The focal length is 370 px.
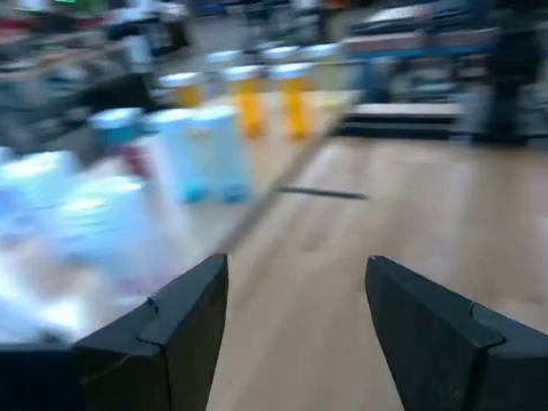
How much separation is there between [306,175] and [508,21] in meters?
0.347

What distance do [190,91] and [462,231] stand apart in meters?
0.331

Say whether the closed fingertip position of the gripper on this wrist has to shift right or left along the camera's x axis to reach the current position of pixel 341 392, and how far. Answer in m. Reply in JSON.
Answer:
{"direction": "right", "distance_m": 0.043}

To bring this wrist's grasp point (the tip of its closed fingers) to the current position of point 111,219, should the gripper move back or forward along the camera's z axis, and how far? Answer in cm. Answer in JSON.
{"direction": "forward", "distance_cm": 6.1}

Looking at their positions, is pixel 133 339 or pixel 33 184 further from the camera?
pixel 33 184

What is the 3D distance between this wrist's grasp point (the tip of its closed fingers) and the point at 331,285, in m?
0.278

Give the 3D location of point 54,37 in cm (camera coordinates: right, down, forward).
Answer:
(-214.0, -163.9, 356.2)

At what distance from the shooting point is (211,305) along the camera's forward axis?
0.268ft

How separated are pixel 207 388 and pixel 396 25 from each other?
6.011ft

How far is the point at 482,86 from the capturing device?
0.567 m

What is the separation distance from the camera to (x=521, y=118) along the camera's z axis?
0.562m

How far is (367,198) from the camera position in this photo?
1.671ft

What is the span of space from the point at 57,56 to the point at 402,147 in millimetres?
3807

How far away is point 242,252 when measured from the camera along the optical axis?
445 mm

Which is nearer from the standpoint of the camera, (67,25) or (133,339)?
(133,339)

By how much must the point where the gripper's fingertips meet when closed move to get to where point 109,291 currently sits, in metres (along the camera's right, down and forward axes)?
(-0.098, 0.026, 0.087)

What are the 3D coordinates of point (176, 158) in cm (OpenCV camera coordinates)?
(-6.5, -3.1, 24.6)

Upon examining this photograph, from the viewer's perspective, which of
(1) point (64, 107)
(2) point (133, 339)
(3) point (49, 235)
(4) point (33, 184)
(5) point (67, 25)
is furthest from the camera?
(5) point (67, 25)

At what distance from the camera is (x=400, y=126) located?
66.1cm

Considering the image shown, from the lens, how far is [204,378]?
0.080 m

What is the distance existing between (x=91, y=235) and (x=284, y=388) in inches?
7.52

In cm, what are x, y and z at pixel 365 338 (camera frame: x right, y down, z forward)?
(7.9, 11.5, 31.8)

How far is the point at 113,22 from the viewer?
380.7cm

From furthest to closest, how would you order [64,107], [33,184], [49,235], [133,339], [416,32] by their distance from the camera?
[64,107]
[416,32]
[49,235]
[33,184]
[133,339]

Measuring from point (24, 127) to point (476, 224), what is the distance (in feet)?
11.947

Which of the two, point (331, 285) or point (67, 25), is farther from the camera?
point (67, 25)

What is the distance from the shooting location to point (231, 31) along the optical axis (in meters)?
4.688
